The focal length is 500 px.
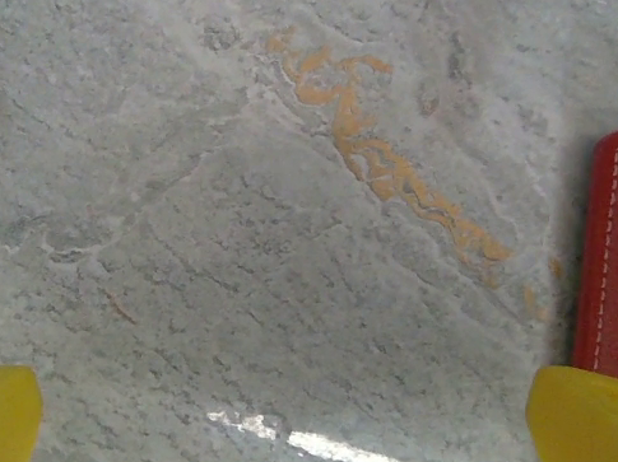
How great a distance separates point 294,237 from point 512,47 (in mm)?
63

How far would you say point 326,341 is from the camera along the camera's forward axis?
11.5cm

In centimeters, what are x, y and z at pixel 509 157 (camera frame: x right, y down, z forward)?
(4.4, -1.6, 11.3)

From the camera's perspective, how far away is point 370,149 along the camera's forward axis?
0.364ft

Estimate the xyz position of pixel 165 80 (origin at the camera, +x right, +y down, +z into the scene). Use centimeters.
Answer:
(-3.2, -3.3, 10.7)

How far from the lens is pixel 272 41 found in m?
0.107

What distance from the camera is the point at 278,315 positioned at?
4.49 inches

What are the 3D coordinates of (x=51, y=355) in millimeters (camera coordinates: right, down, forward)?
(-59, 29, 113)

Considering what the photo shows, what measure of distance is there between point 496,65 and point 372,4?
0.099 ft

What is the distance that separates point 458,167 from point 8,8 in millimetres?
106

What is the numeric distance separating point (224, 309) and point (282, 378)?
0.068ft

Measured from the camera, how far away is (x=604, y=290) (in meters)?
0.112

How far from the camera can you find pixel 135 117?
0.108 metres

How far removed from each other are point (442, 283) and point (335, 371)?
3.1cm

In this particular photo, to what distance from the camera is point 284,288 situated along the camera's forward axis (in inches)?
4.47

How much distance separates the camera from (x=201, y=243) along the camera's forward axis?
11.2 centimetres

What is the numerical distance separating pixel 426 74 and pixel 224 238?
57mm

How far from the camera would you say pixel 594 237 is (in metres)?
0.111
